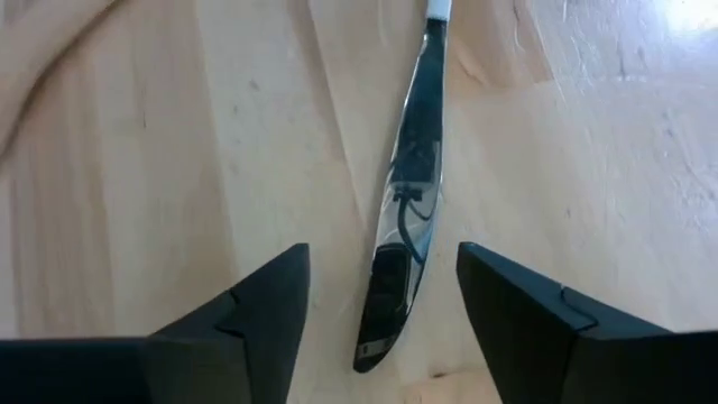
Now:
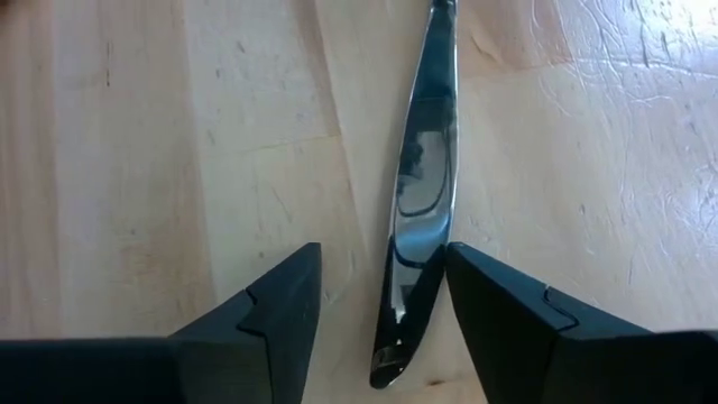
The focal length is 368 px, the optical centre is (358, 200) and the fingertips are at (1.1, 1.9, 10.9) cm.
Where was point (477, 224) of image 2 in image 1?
[470, 230]
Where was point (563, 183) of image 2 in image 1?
[549, 190]
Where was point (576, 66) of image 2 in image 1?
[557, 83]
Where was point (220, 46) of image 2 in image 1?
[237, 87]
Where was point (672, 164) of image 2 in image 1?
[651, 168]
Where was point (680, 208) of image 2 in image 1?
[660, 208]
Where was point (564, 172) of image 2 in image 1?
[549, 179]
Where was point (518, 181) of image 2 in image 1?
[506, 189]
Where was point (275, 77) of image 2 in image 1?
[286, 111]
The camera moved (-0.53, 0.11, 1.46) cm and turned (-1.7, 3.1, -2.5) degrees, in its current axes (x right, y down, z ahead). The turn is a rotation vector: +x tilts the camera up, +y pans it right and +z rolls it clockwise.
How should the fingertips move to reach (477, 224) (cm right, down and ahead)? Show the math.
In image 1: (470, 230)
Lens distortion: small
With the camera's turn undone = (470, 230) rotated by (1.7, -3.1, 2.5) degrees = (447, 223)
Disparity in x = 447 − 477 = -30 px
Pixels from centre = 447 − 358 = 89 px
Depth = (focal length × move right − pixels from centre × move ahead) / disparity = (368 × (-0.53) − 89 × 1.46) / (-30) = (-195.04 − 129.94) / (-30) = -324.98 / (-30) = 10.8 cm
Right of the camera = (x − centre x) × depth / focal length = (477 − 358) × 10.8 / 368 = 3.5 cm
Down from the camera = (y − centre y) × depth / focal length = (224 − 200) × 10.8 / 368 = 0.7 cm
From the fingertips = (right, down, depth) − fingertips = (3.5, 0.7, 10.8) − (1.1, 1.9, 10.9) = (2.4, -1.2, -0.1) cm
Between the fingers? maybe
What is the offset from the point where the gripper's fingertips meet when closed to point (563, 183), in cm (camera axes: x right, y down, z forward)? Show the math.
In image 1: (549, 190)
Lens distortion: small
With the camera's turn undone = (549, 190) rotated by (1.7, -3.1, 2.5) degrees = (525, 187)
Disparity in x = 525 − 563 = -38 px
Pixels from centre = 525 − 358 = 167 px
Depth = (focal length × move right − pixels from centre × move ahead) / disparity = (368 × (-0.53) − 167 × 1.46) / (-38) = (-195.04 − 243.82) / (-38) = -438.86 / (-38) = 11.5 cm
Right of the camera = (x − centre x) × depth / focal length = (563 − 358) × 11.5 / 368 = 6.4 cm
Down from the camera = (y − centre y) × depth / focal length = (183 − 200) × 11.5 / 368 = -0.5 cm
From the fingertips = (right, down, depth) − fingertips = (6.4, -0.5, 11.5) − (1.1, 1.9, 10.9) = (5.3, -2.4, 0.6) cm
Between the fingers? no
